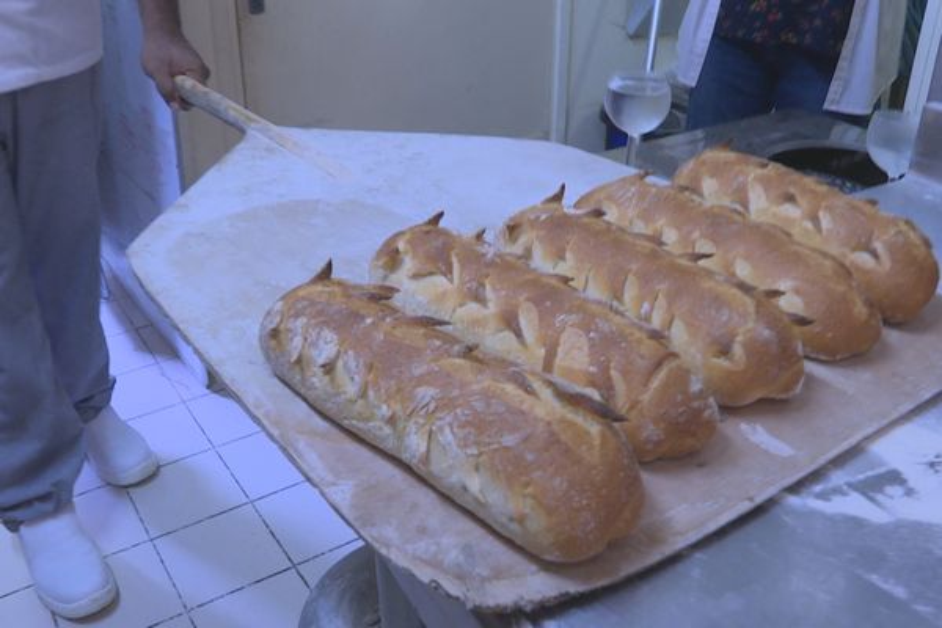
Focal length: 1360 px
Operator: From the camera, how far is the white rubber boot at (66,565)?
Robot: The camera is 280 cm from the white rubber boot at (66,565).
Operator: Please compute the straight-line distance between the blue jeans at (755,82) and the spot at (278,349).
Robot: Roughly 162 cm.
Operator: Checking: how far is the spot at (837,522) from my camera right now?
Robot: Estimated at 185 cm.
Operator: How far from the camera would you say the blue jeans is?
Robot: It's 320 cm away.
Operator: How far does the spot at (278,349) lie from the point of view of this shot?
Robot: Somewhere near 204 cm.
